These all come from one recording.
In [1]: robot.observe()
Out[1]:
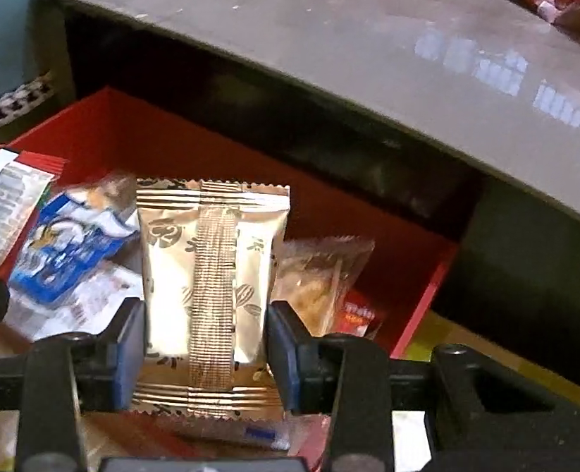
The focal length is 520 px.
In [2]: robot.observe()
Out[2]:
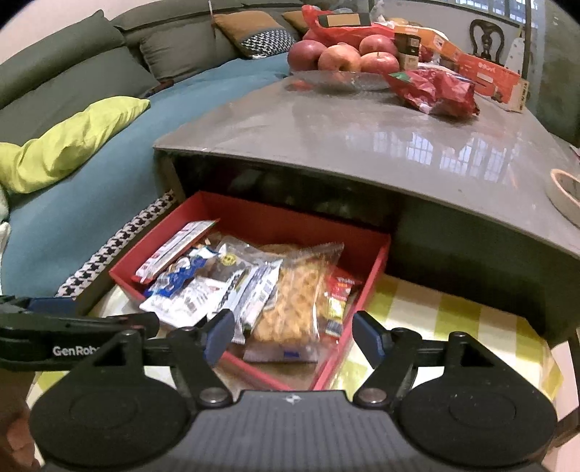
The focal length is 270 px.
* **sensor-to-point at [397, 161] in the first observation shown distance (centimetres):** 29
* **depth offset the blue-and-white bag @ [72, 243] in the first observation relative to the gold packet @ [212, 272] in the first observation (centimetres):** 12
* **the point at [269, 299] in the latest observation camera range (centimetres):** 24
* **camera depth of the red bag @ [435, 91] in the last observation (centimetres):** 33
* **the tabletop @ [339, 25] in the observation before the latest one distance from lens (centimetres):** 32
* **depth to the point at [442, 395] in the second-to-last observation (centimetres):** 8
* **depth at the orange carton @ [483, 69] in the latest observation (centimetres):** 42
